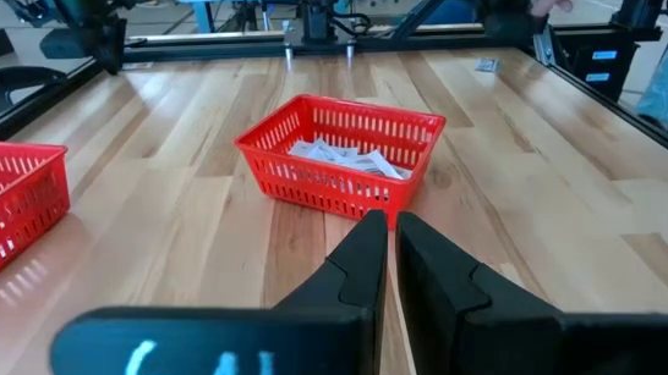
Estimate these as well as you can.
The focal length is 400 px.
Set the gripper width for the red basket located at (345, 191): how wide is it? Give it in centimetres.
15.4 centimeters
